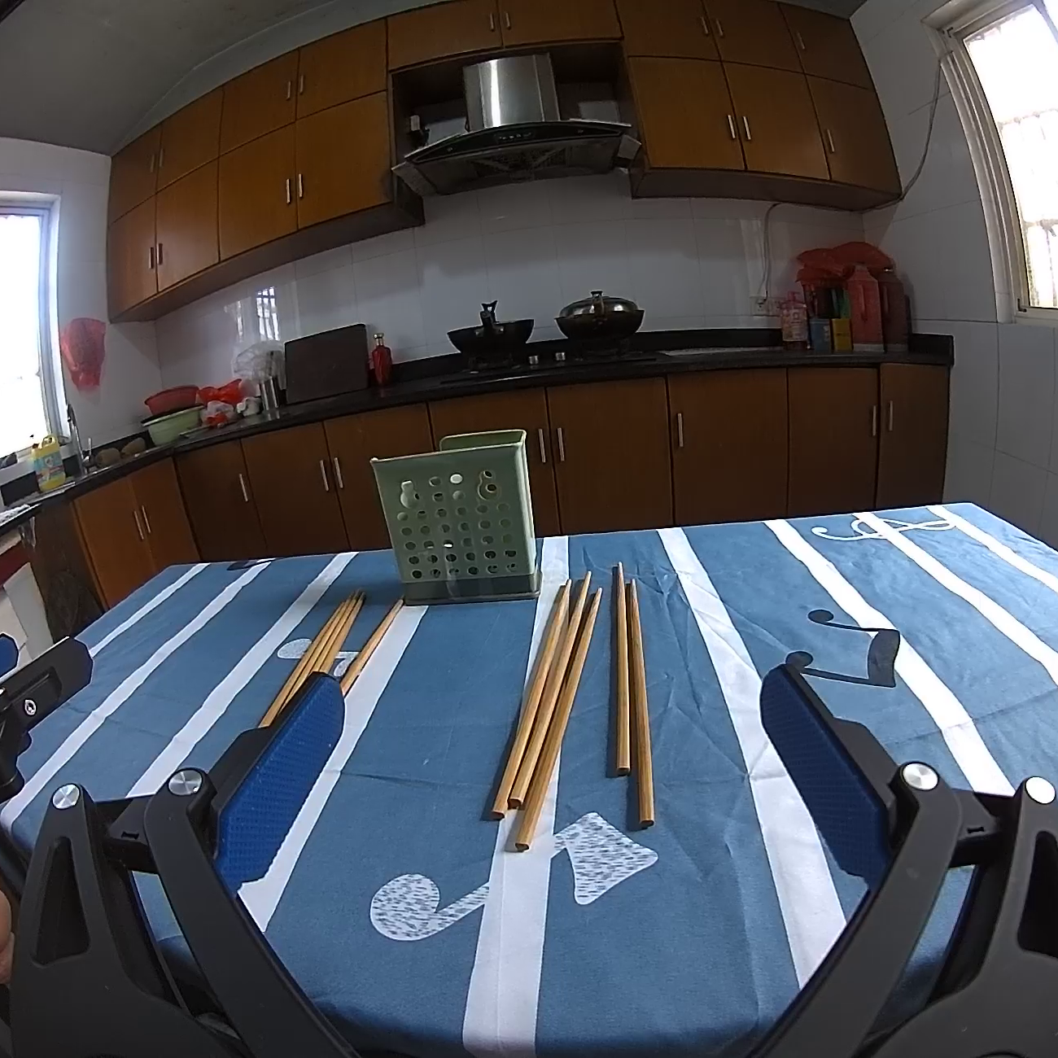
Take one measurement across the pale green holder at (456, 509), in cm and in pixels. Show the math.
True span ≈ 12.8 cm
Edges: (388, 526), (531, 512)
Span in pixels = √((531 − 388)² + (526 − 512)²) = 144 px
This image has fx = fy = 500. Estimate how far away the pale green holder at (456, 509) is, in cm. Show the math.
Distance = focal length × true span ÷ span in pixels = 500 × 12.8 ÷ 144 = 44.4 cm
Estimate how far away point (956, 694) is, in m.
0.24
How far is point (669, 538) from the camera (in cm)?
54.7
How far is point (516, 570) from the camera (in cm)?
44.5
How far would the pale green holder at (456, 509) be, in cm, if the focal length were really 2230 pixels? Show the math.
Distance = focal length × true span ÷ span in pixels = 2230 × 12.8 ÷ 144 = 198.2 cm
